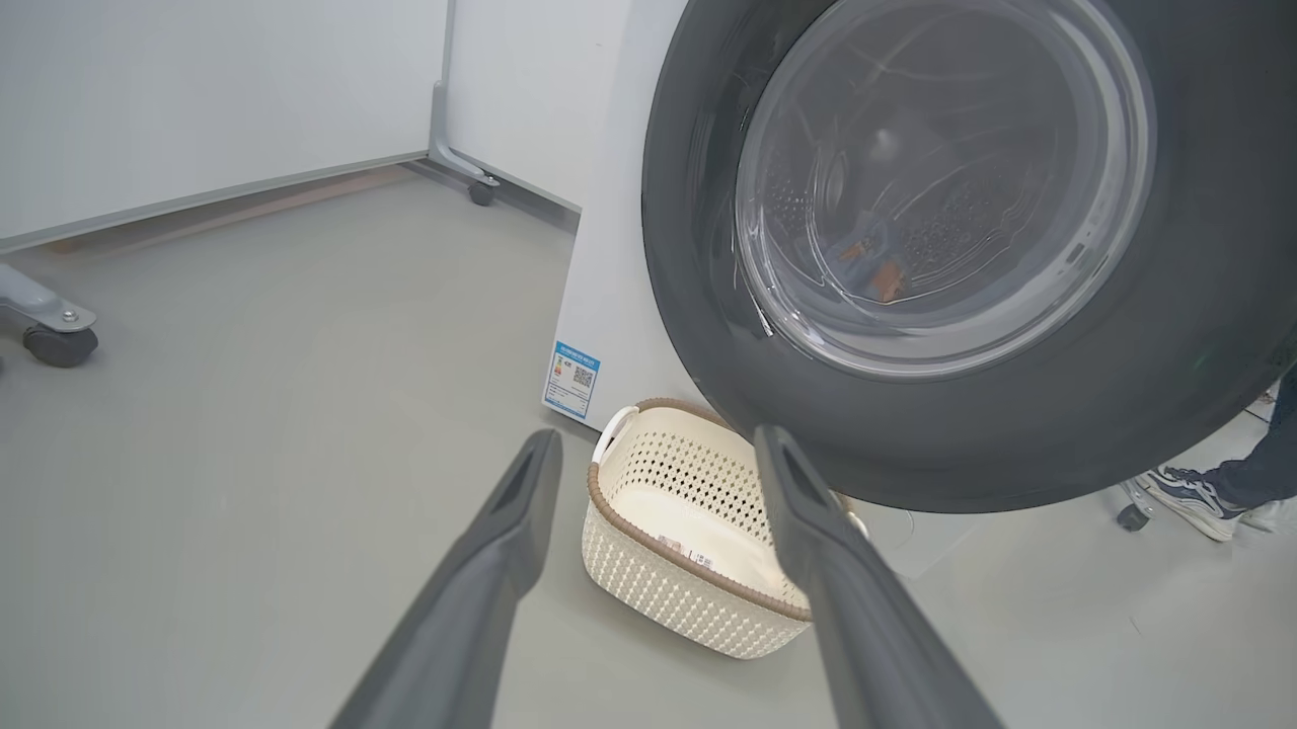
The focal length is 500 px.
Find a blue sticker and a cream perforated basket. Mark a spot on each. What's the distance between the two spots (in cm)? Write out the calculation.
Blue sticker: at (574, 368), depth ≈ 62.0 cm
Cream perforated basket: at (695, 474), depth ≈ 61.5 cm
Gap in the image plane ≈ 20.1 cm
Depth gap = 62.0 - 61.5 = 0.5 cm
Distance = √(gap in the image plane² + depth gap²) = √(20.1² + 0.5²) = 20.1 cm
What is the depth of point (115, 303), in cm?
61.2
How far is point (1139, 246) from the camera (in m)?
0.348
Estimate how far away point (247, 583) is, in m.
0.410
